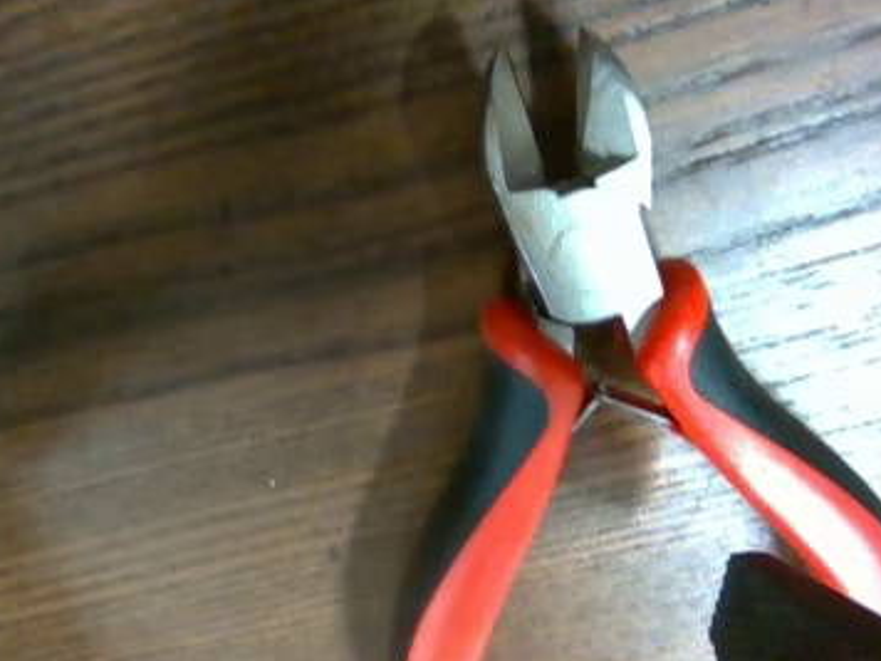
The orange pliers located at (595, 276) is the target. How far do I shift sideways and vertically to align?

1.1 in right and 1.5 in up.

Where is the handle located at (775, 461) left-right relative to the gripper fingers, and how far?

2.1 in right.

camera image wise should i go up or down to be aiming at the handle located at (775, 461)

Up.

